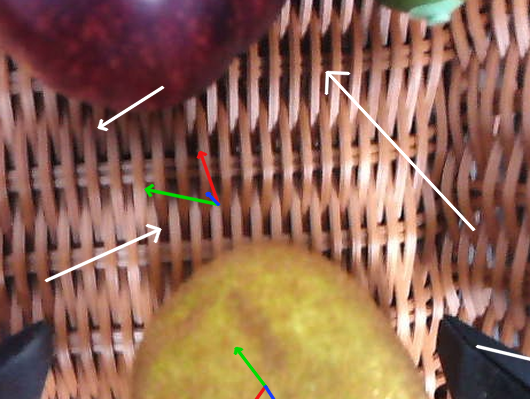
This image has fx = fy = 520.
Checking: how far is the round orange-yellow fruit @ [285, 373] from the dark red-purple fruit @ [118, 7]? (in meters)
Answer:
approximately 0.06 m
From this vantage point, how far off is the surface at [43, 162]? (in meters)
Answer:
approximately 0.13 m
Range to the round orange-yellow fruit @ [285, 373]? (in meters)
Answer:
approximately 0.09 m
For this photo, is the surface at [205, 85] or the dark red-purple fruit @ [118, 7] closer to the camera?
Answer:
the dark red-purple fruit @ [118, 7]
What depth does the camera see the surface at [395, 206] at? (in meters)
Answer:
approximately 0.14 m
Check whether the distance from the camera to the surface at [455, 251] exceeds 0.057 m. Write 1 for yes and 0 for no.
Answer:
1
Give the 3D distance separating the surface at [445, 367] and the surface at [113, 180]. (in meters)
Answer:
approximately 0.09 m
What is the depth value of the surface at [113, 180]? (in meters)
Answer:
approximately 0.13 m
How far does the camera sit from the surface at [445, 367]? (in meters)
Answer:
approximately 0.12 m
